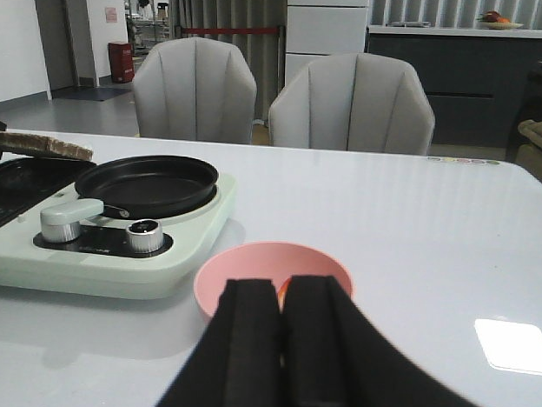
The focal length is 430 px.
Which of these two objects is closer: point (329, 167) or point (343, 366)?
point (343, 366)

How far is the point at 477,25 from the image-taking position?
3332 millimetres

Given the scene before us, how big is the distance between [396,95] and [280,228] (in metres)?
0.840

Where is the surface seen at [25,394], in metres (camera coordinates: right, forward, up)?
(-0.182, 0.323, -0.141)

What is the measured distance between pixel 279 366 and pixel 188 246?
13.13 inches

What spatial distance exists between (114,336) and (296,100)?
1032mm

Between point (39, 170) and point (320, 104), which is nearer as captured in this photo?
point (39, 170)

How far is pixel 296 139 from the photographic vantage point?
1.310 metres

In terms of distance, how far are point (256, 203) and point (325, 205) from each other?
0.340 feet

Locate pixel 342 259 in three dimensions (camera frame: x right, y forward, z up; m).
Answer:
(0.085, 0.506, -0.066)

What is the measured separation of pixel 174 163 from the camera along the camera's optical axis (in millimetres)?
583

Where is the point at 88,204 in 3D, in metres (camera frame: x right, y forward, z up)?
(-0.170, 0.401, -0.001)

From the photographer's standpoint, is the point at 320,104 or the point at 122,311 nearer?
the point at 122,311

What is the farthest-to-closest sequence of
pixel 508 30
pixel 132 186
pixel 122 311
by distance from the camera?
pixel 508 30, pixel 132 186, pixel 122 311

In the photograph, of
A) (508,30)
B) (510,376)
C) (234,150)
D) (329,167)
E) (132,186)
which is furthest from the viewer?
(508,30)

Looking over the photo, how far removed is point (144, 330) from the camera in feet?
1.272

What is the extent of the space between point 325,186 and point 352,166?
0.124 meters

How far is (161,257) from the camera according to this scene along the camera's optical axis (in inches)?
15.21

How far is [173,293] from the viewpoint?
0.399 metres

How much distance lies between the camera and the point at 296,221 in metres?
0.592

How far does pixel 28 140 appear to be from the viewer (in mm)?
503

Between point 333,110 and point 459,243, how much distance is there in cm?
84.9

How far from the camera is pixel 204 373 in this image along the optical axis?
0.245 ft
